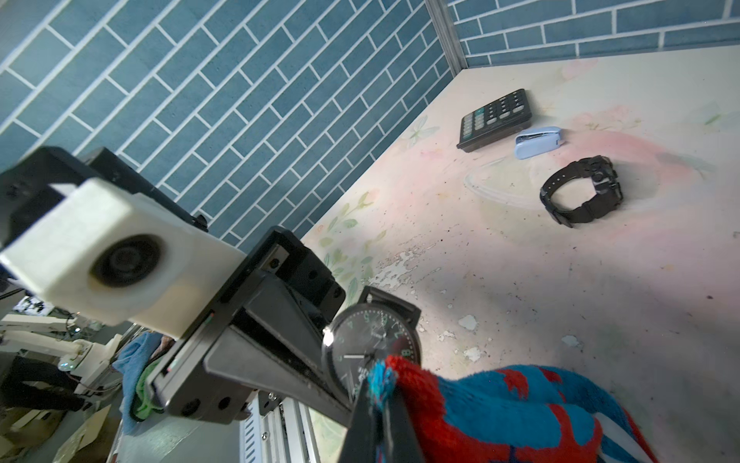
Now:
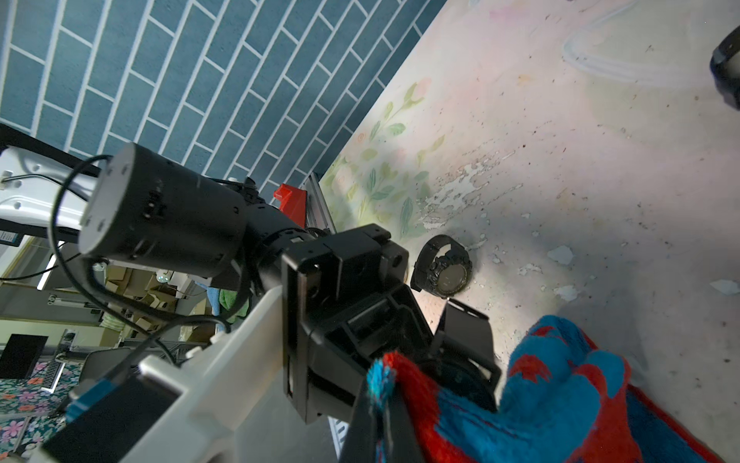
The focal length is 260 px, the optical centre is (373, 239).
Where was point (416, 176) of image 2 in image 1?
[362, 260]
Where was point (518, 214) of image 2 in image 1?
[438, 291]
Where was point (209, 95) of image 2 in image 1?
[188, 180]
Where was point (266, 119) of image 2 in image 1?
[237, 204]
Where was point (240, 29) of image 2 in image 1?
[229, 137]
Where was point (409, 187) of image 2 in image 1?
[356, 269]
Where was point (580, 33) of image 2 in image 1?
[473, 171]
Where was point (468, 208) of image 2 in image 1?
[401, 286]
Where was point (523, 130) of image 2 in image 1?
[441, 229]
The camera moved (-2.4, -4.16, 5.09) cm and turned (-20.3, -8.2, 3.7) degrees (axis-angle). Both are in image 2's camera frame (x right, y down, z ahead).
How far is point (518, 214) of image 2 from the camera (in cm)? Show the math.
Same point in image 1: (438, 291)
Lens distortion: small
Without the rotation = (438, 291) rotated by (20.3, 8.2, -3.7) degrees = (480, 192)
Parallax in x = 480 - 518 = -38 px
Pixels from centre = 480 - 373 = 107 px
Depth = (focal length × move right - pixels from centre × move ahead) / parallax = (260 × (-2.4) - 107 × 5.09) / (-38) = (-624 - 544.63) / (-38) = -1168.63 / (-38) = 30.8 cm
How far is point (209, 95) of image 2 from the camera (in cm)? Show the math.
Same point in image 1: (188, 180)
Lens distortion: small, but non-square pixels can throw off triangulation
Estimated depth ≈ 50.6 cm
